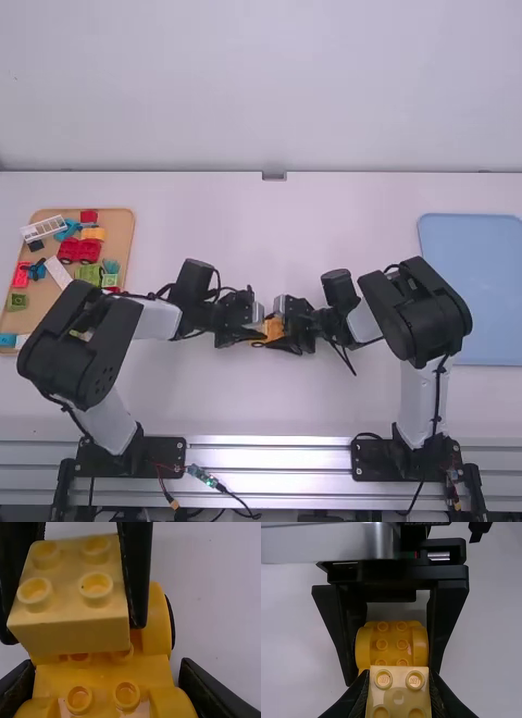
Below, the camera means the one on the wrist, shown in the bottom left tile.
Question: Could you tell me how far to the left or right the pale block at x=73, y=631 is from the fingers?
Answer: left by 1.0 centimeters

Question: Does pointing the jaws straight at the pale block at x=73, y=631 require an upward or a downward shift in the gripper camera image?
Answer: up

